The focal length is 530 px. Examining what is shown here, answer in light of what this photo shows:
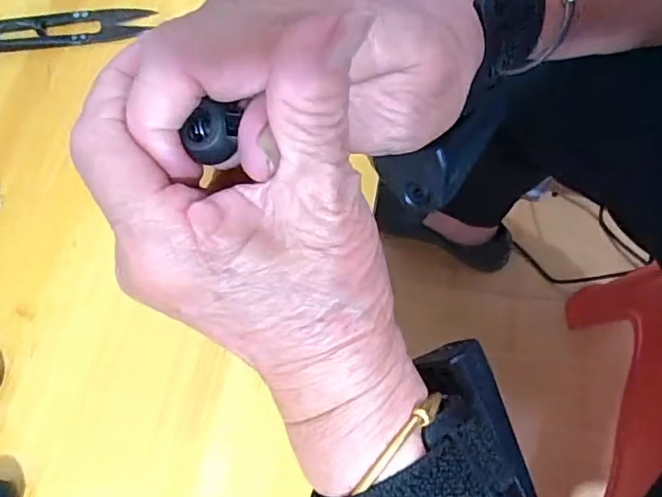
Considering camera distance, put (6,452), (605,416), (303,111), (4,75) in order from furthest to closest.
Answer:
(605,416) > (4,75) > (6,452) > (303,111)

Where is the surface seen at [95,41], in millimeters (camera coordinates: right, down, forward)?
(-126, -110, 282)

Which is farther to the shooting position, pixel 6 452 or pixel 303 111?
pixel 6 452

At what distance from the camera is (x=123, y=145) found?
132 mm

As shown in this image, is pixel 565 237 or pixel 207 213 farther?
pixel 565 237

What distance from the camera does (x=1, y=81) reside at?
0.278 metres

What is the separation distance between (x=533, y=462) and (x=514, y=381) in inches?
3.97

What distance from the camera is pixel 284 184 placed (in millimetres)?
135

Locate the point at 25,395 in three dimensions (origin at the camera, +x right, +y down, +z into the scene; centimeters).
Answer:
(-12.8, 6.1, 21.4)

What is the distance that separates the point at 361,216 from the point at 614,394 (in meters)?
0.669

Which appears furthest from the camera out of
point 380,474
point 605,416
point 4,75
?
point 605,416

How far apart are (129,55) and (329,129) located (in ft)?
0.200

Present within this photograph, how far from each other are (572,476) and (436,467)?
0.604 meters

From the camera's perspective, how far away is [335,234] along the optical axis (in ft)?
0.453

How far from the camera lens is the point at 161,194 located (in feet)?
0.424

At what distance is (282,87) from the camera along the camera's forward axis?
12.1 centimetres

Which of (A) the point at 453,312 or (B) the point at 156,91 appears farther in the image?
(A) the point at 453,312

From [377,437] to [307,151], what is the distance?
3.15 inches

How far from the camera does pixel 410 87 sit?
0.477 ft

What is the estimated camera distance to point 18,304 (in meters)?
0.229

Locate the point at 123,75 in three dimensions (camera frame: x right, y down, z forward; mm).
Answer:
(-56, -46, 142)

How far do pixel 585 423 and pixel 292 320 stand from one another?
66.1 cm

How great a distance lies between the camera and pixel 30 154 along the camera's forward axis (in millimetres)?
256
